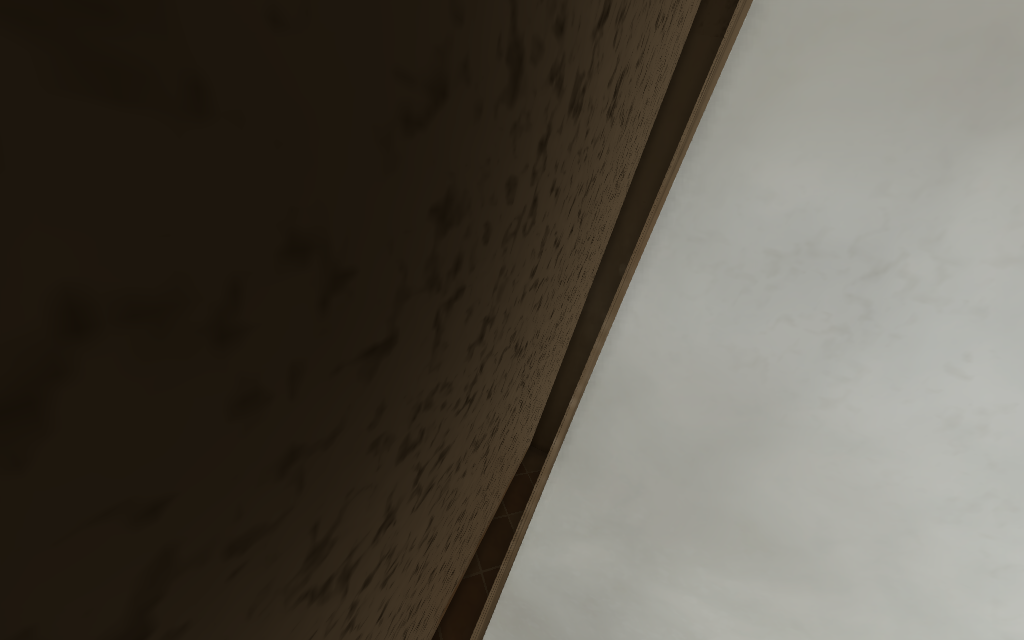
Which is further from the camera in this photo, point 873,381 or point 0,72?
point 873,381

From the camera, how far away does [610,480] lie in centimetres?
77.0

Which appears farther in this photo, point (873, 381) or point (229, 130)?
point (873, 381)

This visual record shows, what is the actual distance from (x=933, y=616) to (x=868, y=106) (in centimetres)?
84.4

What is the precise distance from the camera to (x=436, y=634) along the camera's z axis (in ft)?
4.128

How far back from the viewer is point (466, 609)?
1347 millimetres

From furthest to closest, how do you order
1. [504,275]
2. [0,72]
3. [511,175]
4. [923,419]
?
[923,419] > [504,275] > [511,175] > [0,72]

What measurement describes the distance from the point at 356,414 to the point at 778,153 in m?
0.611

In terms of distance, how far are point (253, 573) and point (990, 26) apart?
837 mm

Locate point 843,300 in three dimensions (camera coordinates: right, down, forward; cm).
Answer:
(48.2, -2.8, 52.3)

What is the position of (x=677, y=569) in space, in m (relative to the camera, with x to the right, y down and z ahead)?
(0.360, 0.543, 0.782)

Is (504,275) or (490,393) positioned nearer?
(504,275)

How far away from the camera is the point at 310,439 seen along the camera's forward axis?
0.645 ft

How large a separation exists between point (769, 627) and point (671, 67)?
156.8 centimetres

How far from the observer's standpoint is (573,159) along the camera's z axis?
1.595ft

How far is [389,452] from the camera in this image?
30.1cm

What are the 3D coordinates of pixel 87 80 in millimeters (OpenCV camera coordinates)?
(-92, -52, 78)

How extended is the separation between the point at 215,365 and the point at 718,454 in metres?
0.762

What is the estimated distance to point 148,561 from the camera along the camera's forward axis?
0.444 ft

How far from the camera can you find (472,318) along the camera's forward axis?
0.361 meters

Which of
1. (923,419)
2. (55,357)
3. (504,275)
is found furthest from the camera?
(923,419)

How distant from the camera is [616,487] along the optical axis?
770 mm

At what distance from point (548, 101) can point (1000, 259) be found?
0.607 m
